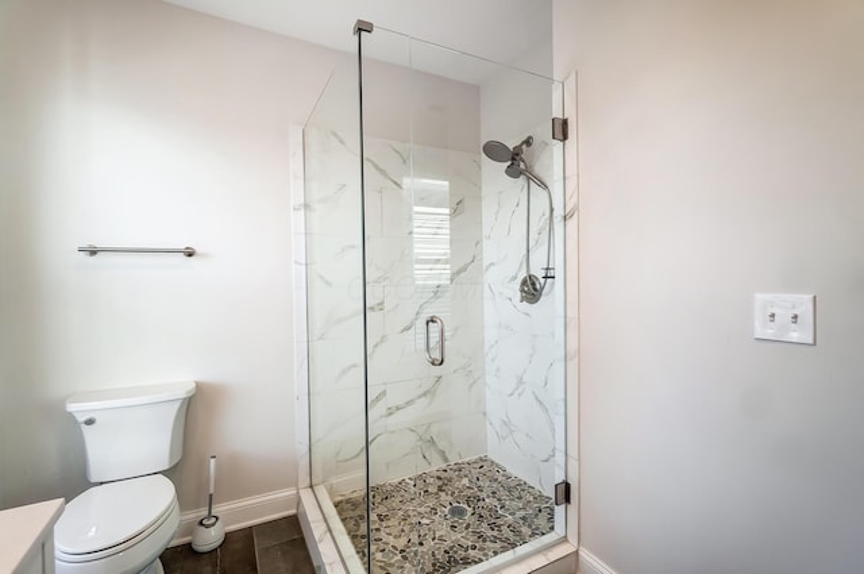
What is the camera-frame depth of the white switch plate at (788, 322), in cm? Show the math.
Opposite edges: (753, 319), (815, 319)
Real size across the view ≈ 16.4 cm
Size in pixels = 815 - 753 = 62 px
Focal length ≈ 380 px
Distance from the camera = focal length * real size / size in pixels = 380 * 16.4 / 62 = 100.5 cm
